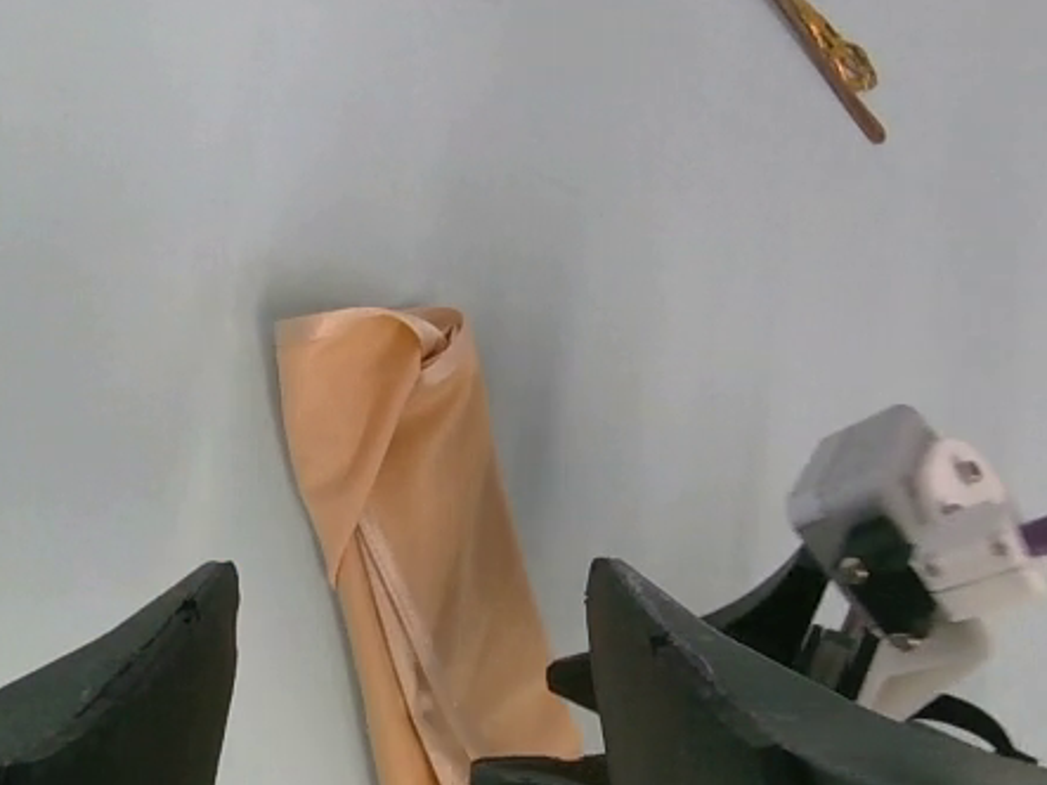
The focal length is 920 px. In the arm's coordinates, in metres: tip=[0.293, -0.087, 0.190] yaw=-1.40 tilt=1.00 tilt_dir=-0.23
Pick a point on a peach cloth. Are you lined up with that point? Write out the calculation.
Peach cloth: at (384, 398)
Going straight down, the gripper lands at: (129, 529)
Error right in the picture ≈ 0.086 m
Error up in the picture ≈ 0.045 m
Picture right, in the arm's axes = (cos(yaw), sin(yaw)) = (cos(-1.40), sin(-1.40)) = (0.170, -0.985)
Picture up, in the arm's axes = (-sin(yaw), cos(yaw)) = (0.985, 0.170)
Move = error right × picture right + error up × picture up = 0.086 × (0.170, -0.985) + 0.045 × (0.985, 0.170) = (0.059, -0.077) m
Target = tip + move = (0.293, -0.087) + (0.059, -0.077) = (0.352, -0.164) m
Length of the move = √(0.059² + (-0.077)²) = 0.097 m
Lined up (within 0.02 m)? 0.097 ≥ 0.02, so no
